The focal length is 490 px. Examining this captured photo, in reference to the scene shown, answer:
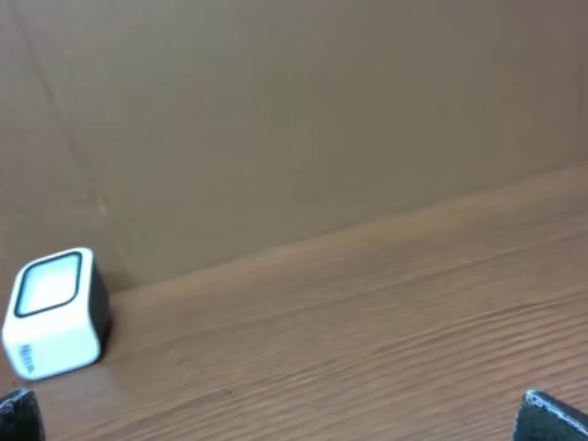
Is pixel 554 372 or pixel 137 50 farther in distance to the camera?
pixel 137 50

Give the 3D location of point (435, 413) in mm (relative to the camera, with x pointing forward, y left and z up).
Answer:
(332, -97, -132)

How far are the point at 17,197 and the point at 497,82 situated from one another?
61.2 centimetres

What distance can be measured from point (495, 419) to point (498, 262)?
0.678 ft

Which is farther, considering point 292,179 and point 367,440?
point 292,179

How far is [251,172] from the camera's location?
617 millimetres

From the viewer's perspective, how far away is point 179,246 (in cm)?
64.1

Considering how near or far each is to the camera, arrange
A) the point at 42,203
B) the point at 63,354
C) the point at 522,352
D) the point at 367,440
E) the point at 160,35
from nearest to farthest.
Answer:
the point at 367,440 < the point at 522,352 < the point at 63,354 < the point at 160,35 < the point at 42,203

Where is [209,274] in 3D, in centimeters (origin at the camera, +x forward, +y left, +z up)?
(62.9, 11.0, -7.1)

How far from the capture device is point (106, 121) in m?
0.575

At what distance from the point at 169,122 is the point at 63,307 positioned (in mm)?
244

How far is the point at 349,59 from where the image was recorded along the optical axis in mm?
583

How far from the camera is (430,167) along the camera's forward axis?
2.109 ft

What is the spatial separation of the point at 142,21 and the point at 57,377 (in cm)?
39.4

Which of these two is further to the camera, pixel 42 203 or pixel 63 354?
pixel 42 203

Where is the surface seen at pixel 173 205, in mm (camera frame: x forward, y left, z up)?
(621, 155, 19)

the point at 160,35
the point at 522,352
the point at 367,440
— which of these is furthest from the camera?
the point at 160,35

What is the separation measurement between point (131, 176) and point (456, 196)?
0.423 metres

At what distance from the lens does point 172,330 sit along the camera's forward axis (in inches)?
20.50

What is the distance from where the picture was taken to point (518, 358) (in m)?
0.361

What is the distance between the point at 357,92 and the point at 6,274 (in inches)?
20.12

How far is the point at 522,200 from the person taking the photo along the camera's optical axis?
600mm

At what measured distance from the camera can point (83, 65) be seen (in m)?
0.550
